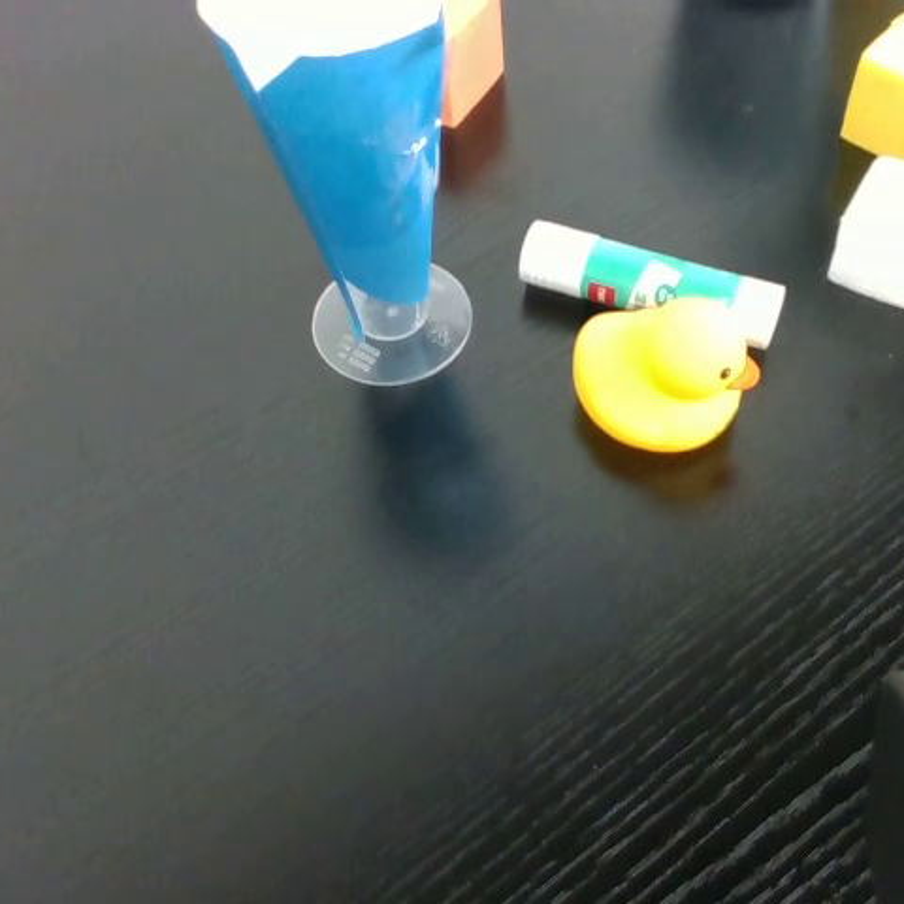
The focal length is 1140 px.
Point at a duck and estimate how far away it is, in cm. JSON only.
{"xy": [663, 375], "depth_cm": 32.5}
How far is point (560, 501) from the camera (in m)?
0.34
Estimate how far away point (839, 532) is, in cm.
32.7
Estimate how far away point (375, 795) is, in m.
0.29
